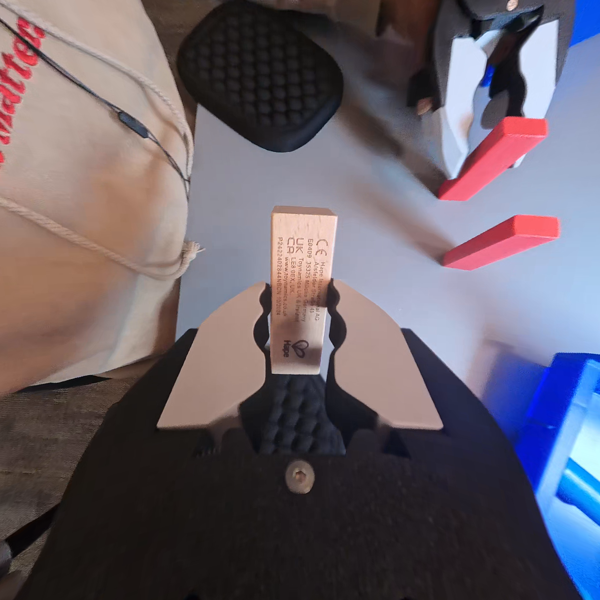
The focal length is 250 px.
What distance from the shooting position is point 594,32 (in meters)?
0.272

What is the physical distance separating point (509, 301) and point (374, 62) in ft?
0.994

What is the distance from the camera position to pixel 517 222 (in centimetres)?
16.9

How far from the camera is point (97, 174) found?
193 millimetres

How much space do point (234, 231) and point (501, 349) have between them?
29.5 centimetres

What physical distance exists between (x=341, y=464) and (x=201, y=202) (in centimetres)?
28.8

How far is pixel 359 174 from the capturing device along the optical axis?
27.4cm

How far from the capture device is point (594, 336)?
0.246 metres

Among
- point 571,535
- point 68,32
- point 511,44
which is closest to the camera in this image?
point 68,32

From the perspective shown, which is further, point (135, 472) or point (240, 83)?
point (240, 83)

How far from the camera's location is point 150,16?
311 millimetres

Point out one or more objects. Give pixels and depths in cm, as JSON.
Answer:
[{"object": "pale wooden arch block", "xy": [302, 259], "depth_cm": 11.8}]

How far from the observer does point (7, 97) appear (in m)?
0.149

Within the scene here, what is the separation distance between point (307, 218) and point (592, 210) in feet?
1.119

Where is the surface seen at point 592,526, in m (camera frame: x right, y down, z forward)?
(0.260, 0.202, 0.224)

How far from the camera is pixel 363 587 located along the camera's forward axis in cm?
3.7

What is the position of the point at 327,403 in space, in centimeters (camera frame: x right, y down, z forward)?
(0.8, 3.1, 7.6)

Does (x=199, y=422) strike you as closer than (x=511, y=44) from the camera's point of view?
Yes
